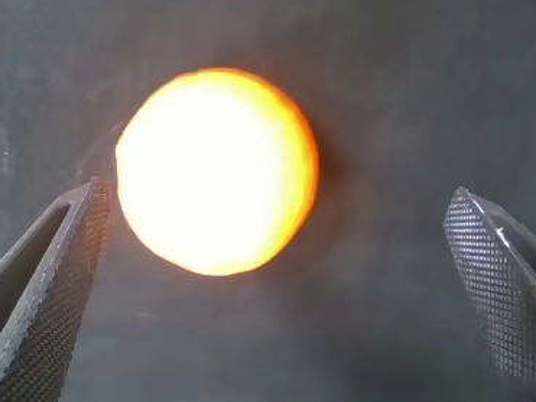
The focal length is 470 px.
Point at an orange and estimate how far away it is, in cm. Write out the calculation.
Position in the image: (215, 169)
Edges: (155, 254), (278, 90)
Size in the image = √((278 − 155)² + (254 − 90)²) = 205 px
True size ≈ 7.4 cm
Depth = focal length × true size / size in the image = 470 × 7.4 / 205 = 17.0 cm
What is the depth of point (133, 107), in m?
0.204
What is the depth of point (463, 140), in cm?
17.7
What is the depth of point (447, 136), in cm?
17.8
